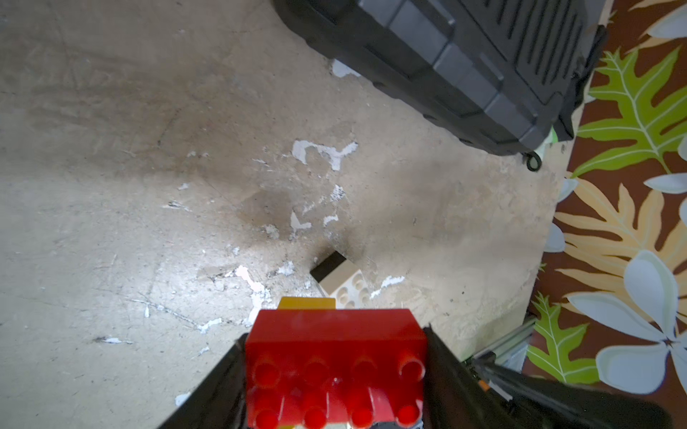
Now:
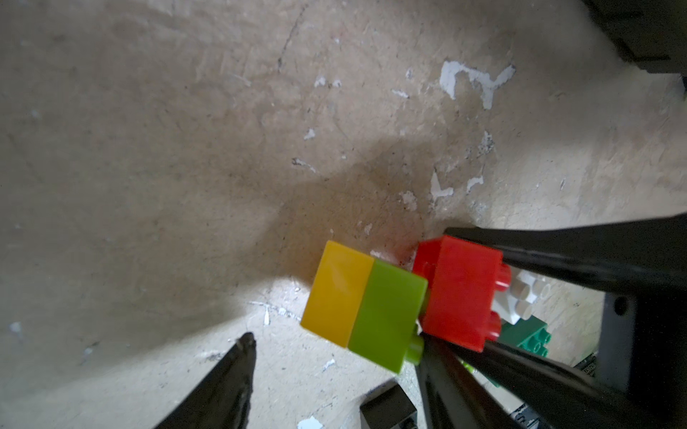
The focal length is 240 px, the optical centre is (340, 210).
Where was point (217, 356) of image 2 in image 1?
[102, 339]
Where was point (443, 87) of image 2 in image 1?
[295, 156]
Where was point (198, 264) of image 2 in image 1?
[89, 271]
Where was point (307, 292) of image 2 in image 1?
[183, 294]
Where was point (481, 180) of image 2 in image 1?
[336, 218]
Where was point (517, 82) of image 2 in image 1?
[361, 152]
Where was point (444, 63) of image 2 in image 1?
[295, 142]
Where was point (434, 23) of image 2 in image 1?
[285, 117]
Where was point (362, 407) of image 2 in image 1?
hidden
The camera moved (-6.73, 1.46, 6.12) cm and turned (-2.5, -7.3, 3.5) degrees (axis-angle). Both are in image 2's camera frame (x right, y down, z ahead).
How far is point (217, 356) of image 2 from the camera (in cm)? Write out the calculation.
Match in image 1: (102, 339)
Lens distortion: small, but non-square pixels can throw off triangulation
Depth by eye ≈ 10.7 cm
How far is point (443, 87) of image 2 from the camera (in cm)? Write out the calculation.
Match in image 1: (295, 156)
Lens distortion: small, but non-square pixels can throw off triangulation
Depth by eye ≈ 12.6 cm
